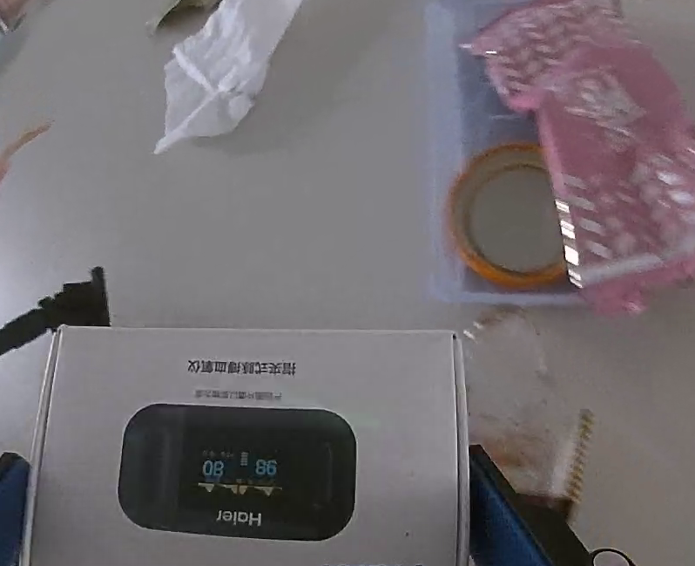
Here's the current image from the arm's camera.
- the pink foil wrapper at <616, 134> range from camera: 18 cm
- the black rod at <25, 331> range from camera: 22 cm
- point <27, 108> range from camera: 39 cm
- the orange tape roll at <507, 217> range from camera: 20 cm
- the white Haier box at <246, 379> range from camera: 10 cm
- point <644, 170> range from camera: 17 cm
